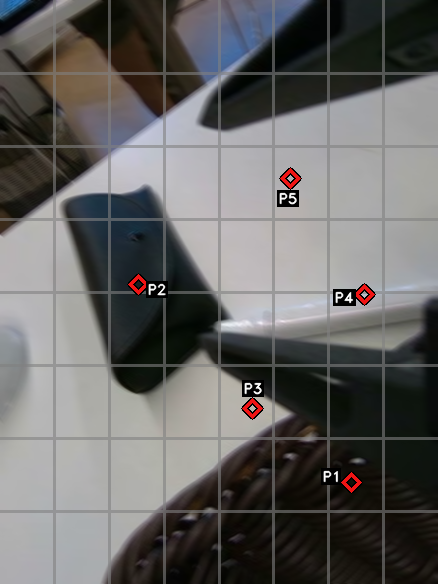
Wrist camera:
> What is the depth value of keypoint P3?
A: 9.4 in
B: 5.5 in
A
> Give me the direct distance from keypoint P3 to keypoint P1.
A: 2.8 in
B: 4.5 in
B
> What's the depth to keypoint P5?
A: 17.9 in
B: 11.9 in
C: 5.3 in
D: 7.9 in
B
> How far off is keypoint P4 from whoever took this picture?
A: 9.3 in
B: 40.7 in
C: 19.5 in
A
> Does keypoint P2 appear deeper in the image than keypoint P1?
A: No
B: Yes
B
